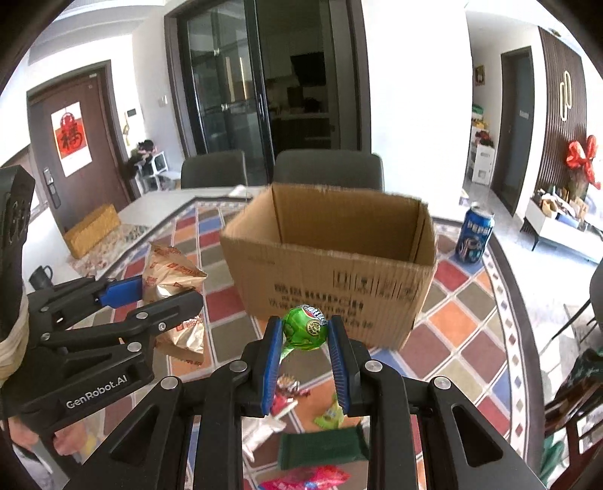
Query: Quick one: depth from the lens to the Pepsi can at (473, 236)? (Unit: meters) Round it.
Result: The camera is 0.34 m from the Pepsi can at (473, 236).
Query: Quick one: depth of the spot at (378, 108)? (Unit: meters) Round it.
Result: The camera is 1.05 m from the spot at (378, 108).
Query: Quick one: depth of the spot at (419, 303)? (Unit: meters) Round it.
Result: The camera is 0.20 m from the spot at (419, 303).
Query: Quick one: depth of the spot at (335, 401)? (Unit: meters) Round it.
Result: The camera is 0.22 m from the spot at (335, 401).
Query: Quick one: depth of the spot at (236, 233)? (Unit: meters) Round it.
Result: The camera is 0.28 m from the spot at (236, 233).
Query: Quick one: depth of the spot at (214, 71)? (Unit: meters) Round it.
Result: The camera is 1.25 m from the spot at (214, 71).
